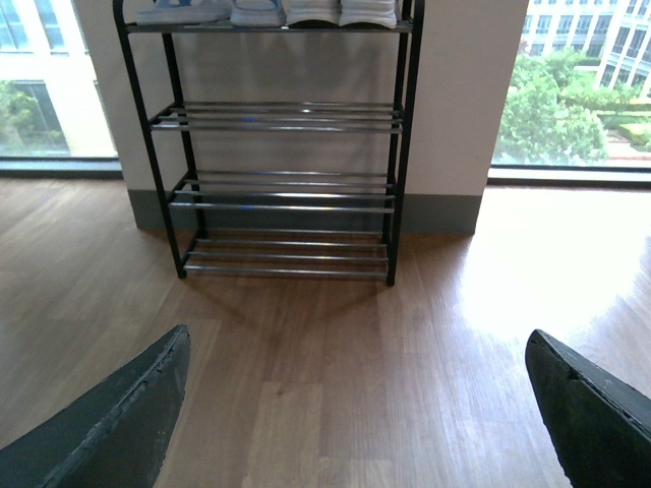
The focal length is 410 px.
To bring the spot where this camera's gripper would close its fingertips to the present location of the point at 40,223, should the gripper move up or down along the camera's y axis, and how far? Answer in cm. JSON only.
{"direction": "up", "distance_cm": 10.0}

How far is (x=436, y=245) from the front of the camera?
1.111 m

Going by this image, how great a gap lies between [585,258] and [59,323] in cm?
127.2

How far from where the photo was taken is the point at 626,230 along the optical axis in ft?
3.844

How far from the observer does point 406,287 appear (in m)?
0.961

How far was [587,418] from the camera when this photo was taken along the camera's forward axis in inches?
3.07

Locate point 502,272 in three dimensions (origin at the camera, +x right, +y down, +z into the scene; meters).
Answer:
(0.441, 0.061, 1.004)

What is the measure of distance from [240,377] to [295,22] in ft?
2.052

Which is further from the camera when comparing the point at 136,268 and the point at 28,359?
the point at 136,268

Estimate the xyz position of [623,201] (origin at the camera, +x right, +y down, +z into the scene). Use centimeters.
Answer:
(98.3, -15.4, 132.6)

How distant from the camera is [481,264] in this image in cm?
103.0

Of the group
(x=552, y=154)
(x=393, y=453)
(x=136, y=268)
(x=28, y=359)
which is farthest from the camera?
(x=552, y=154)

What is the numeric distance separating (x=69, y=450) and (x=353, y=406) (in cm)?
67.9

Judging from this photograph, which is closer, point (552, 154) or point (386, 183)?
point (386, 183)

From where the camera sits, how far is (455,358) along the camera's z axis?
0.774m

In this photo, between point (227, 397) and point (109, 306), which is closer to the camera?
point (227, 397)

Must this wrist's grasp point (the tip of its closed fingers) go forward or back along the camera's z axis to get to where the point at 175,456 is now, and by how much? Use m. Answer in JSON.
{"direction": "forward", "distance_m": 0.515}

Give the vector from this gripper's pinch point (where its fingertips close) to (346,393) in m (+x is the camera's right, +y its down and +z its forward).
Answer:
(0.028, 0.233, 0.609)

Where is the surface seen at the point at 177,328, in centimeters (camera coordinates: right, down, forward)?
(-3.5, 1.9, 9.4)

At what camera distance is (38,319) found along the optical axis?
868 mm

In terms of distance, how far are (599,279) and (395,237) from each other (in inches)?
20.72

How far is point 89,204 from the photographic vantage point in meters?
1.328

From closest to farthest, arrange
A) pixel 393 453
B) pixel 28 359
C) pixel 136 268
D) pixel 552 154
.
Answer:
pixel 393 453 < pixel 28 359 < pixel 136 268 < pixel 552 154

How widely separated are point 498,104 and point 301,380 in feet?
2.522

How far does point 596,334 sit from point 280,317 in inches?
25.92

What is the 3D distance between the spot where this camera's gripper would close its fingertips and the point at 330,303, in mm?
820

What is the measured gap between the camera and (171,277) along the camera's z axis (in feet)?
3.263
